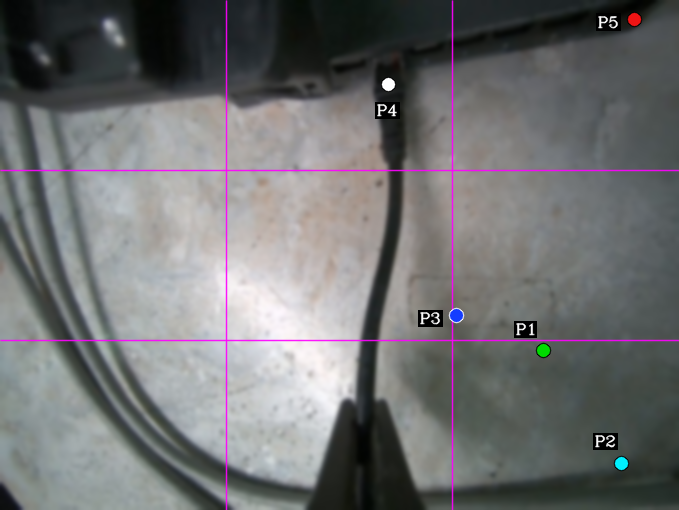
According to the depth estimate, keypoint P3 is 0.114 metres from the camera.
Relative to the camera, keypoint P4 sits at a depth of 0.102 metres.
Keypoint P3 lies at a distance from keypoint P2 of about 0.077 metres.
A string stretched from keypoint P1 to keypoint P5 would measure 0.112 metres.
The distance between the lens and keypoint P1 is 0.105 metres.
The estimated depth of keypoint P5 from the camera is 0.086 metres.
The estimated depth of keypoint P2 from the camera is 0.099 metres.
